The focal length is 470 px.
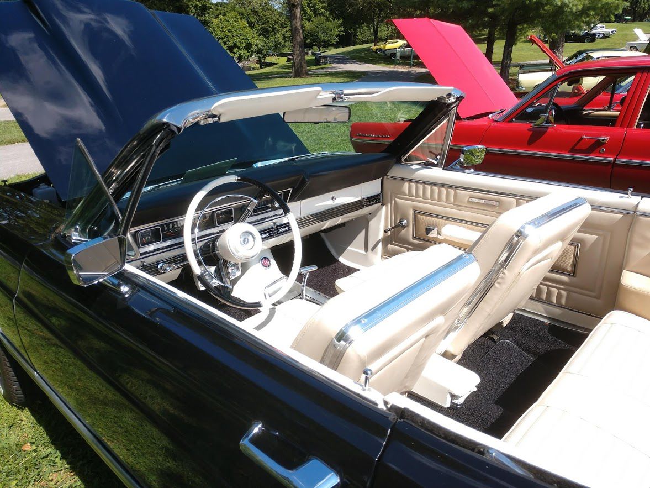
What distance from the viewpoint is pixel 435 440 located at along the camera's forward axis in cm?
95

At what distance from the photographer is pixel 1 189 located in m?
2.69

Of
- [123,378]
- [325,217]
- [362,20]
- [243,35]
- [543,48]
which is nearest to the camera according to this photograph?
[123,378]

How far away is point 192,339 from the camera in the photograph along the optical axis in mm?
1297

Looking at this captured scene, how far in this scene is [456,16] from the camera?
42.3 ft

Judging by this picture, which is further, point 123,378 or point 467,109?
point 467,109

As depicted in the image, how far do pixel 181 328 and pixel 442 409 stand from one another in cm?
138

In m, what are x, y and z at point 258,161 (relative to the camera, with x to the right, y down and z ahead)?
(-0.43, -0.53, 3.03)

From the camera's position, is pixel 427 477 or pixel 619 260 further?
pixel 619 260

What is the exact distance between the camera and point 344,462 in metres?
0.97

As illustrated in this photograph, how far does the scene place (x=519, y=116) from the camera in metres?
5.09

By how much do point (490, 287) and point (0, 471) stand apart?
2.45 meters

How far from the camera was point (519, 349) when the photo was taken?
258cm

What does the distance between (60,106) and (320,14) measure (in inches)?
1536

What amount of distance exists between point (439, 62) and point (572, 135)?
201 cm

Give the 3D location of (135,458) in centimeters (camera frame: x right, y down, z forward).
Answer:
(-63, 72, 158)

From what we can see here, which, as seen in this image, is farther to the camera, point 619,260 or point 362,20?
point 362,20

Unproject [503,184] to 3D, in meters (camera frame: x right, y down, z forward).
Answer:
(1.01, -0.34, 2.69)

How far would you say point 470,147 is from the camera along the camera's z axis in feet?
9.50

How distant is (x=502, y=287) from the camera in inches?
77.4

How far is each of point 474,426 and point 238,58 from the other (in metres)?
28.4

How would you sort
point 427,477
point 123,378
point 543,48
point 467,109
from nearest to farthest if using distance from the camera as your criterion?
point 427,477, point 123,378, point 467,109, point 543,48

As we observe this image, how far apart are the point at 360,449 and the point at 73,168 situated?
1566mm
